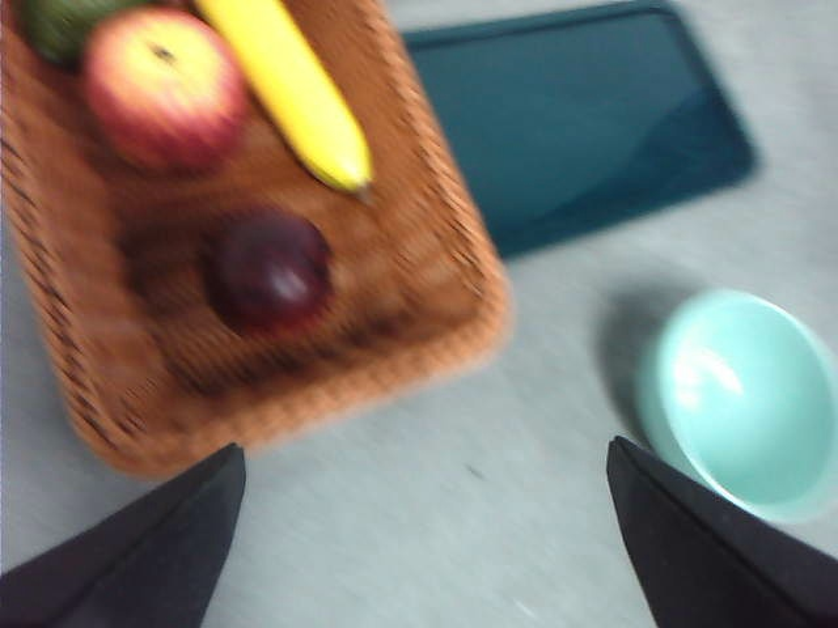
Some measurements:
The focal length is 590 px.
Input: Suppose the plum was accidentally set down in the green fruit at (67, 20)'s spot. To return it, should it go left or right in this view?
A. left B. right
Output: B.
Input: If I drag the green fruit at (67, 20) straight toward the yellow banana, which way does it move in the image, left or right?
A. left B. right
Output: B.
